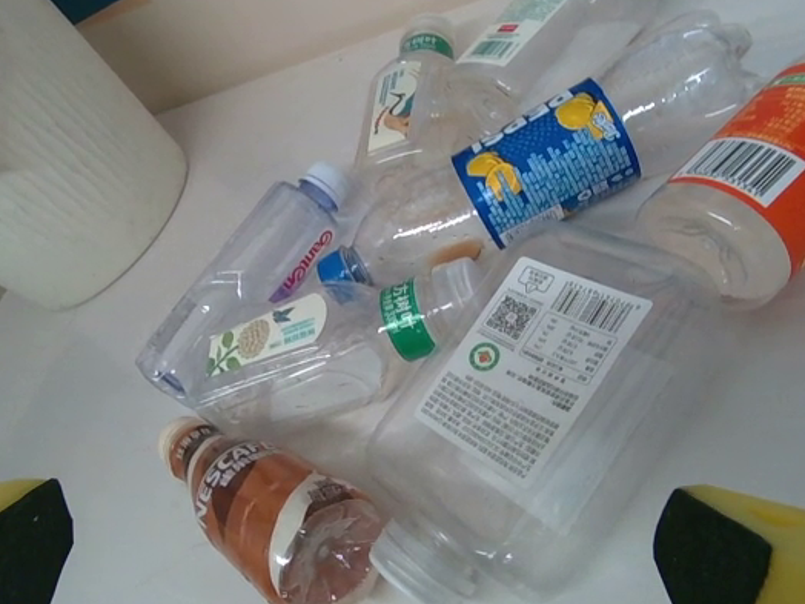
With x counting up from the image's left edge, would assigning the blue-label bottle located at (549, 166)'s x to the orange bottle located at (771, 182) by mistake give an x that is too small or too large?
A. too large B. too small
B

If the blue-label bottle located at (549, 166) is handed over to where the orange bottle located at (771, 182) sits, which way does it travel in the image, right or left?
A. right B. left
A

